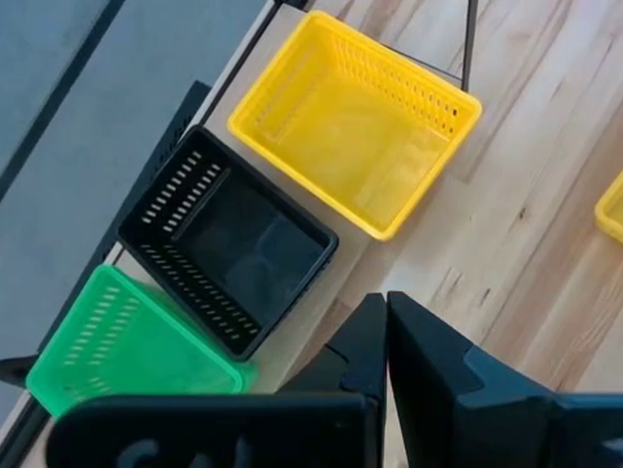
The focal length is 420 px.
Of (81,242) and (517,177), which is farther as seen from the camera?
(81,242)

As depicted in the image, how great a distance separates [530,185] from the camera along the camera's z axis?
1.161 feet

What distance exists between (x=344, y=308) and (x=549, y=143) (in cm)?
23.5

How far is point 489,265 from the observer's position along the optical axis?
35.2cm

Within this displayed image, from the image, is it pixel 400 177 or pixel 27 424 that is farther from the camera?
pixel 27 424

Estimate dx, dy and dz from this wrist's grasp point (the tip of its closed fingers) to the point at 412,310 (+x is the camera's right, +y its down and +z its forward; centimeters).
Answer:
(0.4, -0.3, -1.7)

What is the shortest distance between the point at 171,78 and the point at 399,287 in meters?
1.528

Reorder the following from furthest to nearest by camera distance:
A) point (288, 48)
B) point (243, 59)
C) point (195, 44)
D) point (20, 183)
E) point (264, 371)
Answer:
point (20, 183) → point (195, 44) → point (243, 59) → point (264, 371) → point (288, 48)

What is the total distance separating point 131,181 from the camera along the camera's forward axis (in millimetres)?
1600

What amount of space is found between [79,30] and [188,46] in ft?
1.858

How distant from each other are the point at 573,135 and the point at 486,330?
0.612 ft

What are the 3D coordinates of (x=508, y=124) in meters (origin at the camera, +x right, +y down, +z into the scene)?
(0.179, -0.100, 0.369)

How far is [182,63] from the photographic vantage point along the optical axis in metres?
1.627

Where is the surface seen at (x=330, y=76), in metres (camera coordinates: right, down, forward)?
(0.017, -0.136, 0.363)

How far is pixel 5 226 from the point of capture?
1.763 metres

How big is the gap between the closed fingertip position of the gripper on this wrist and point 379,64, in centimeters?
25.5

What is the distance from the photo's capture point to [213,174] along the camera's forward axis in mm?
376

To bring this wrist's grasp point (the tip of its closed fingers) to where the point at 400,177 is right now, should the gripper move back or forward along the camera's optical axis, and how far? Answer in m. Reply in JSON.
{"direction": "forward", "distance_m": 0.237}

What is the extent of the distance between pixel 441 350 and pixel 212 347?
0.840ft

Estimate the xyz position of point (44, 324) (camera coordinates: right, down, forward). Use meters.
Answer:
(-0.974, 0.332, 1.607)

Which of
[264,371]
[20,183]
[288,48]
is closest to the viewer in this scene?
[288,48]

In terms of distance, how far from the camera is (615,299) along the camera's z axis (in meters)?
0.317

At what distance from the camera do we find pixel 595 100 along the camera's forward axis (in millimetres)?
349

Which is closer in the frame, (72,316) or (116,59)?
(72,316)

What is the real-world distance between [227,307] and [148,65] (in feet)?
5.273

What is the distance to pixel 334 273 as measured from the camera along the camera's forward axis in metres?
0.349

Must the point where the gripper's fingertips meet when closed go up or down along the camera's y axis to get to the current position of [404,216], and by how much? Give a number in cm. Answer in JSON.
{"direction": "up", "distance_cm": 3.2}
